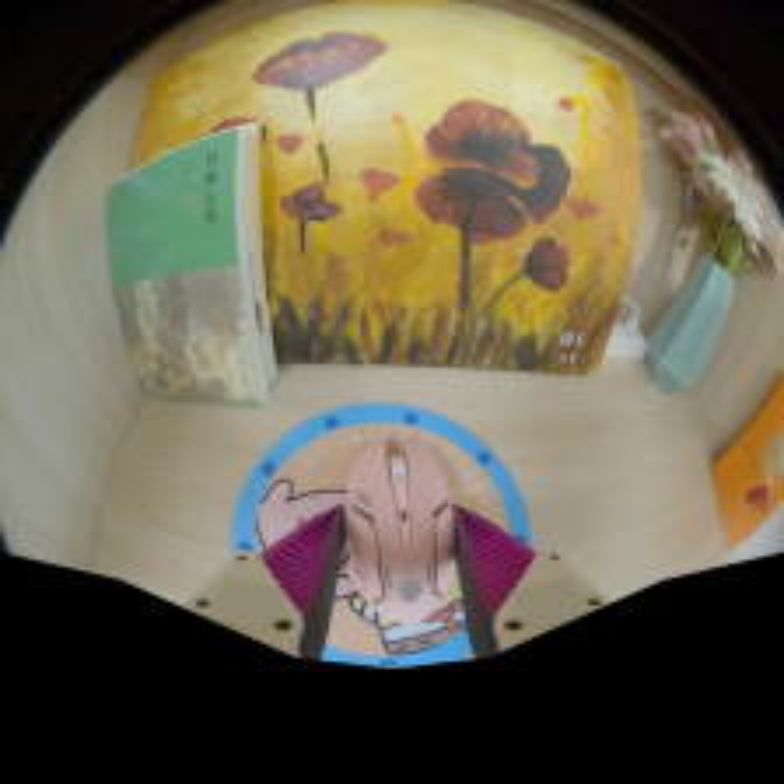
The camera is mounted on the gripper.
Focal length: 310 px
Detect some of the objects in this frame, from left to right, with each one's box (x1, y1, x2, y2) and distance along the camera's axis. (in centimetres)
green book: [105, 122, 276, 406]; 18.3 cm
round blue mouse pad: [231, 402, 532, 668]; 22.0 cm

